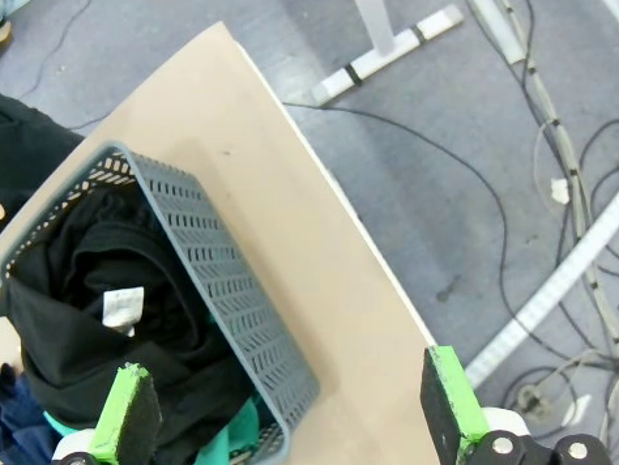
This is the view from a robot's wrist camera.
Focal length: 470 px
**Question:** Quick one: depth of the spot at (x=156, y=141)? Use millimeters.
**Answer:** Around 512 mm.

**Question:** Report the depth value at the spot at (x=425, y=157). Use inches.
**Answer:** The spot at (x=425, y=157) sits about 50.7 in away.

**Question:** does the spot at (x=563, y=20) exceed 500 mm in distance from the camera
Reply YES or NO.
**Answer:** YES.

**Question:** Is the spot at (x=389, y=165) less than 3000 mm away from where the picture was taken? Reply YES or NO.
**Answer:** YES.

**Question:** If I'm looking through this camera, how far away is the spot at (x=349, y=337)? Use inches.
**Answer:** About 17.6 in from the camera.

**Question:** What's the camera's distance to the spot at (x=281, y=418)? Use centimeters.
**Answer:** It's 33.0 cm away.

